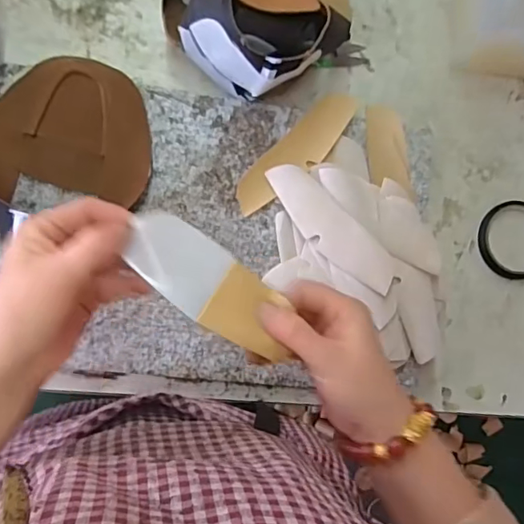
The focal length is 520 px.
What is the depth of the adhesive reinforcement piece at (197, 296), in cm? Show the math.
Endpoints: (132, 228), (290, 355)
Physical size ~ 12.9 cm
Apparent size = sqrt((290 - 132)**2 + (355 - 228)**2) = 203 px
Depth = focal length * physical size / apparent size = 520 * 12.9 / 203 = 33.0 cm
